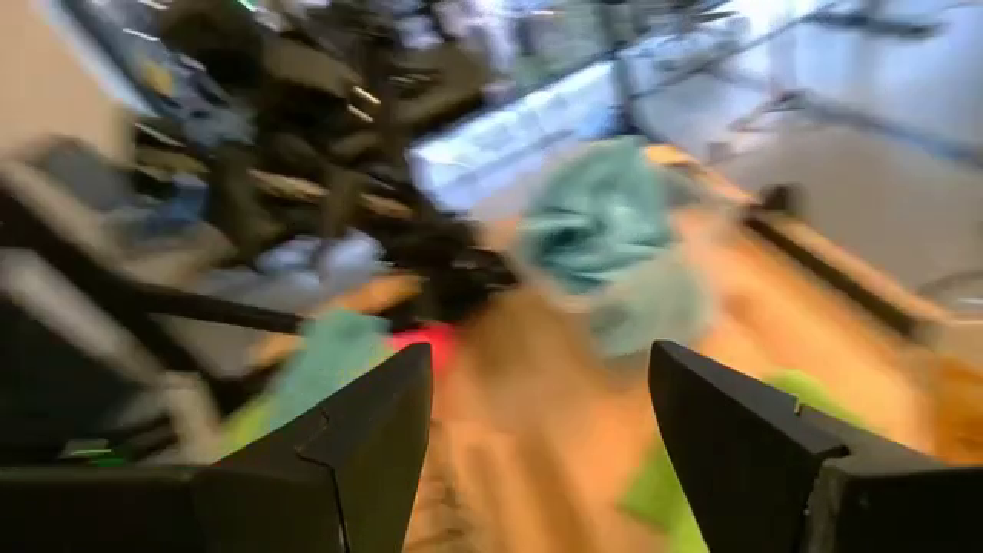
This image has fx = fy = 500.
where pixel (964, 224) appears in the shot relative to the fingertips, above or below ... Above
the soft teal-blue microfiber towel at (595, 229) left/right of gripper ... Right
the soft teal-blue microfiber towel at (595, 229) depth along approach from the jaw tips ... 379mm
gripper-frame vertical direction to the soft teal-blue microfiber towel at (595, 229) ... Down
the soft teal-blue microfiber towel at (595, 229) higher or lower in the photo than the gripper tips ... Higher
